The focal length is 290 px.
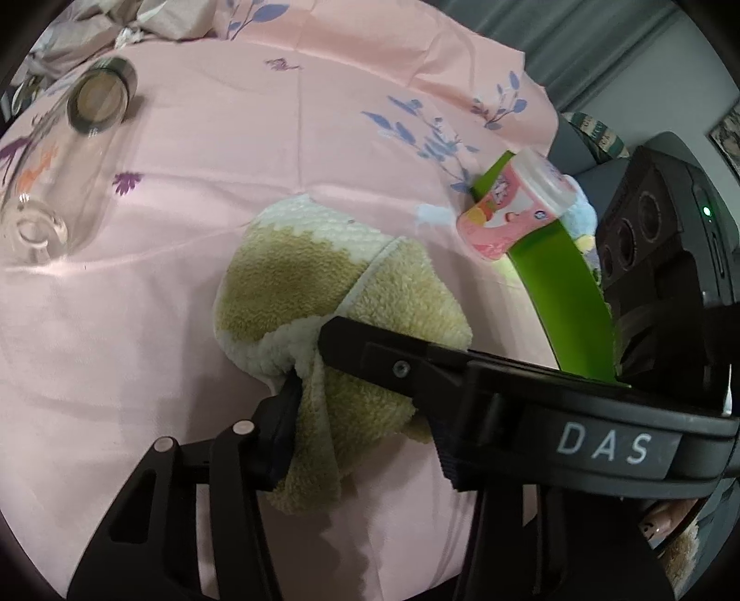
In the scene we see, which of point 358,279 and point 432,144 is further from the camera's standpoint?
point 432,144

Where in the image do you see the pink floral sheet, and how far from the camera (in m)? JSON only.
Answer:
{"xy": [208, 162], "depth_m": 0.154}

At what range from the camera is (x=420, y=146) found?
29.9 cm

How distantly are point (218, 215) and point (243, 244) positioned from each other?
1.97 inches

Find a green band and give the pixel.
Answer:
(559, 296)

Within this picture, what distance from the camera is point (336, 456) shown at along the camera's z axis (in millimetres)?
84

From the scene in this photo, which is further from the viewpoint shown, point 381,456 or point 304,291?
point 381,456

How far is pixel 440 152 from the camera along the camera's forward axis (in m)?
0.315

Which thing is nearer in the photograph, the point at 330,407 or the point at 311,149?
the point at 330,407

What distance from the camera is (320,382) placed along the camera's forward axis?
0.291 ft

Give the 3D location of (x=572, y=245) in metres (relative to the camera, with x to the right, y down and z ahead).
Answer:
(0.182, -0.052, 0.206)

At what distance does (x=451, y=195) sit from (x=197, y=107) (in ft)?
0.868

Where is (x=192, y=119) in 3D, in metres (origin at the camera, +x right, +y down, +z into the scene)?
(-0.147, -0.150, 0.162)

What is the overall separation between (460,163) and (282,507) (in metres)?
0.384

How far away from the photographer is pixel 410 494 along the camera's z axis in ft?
0.394

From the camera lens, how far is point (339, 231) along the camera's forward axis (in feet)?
0.371

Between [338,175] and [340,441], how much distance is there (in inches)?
7.37

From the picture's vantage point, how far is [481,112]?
50.5 cm

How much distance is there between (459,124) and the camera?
1.392ft
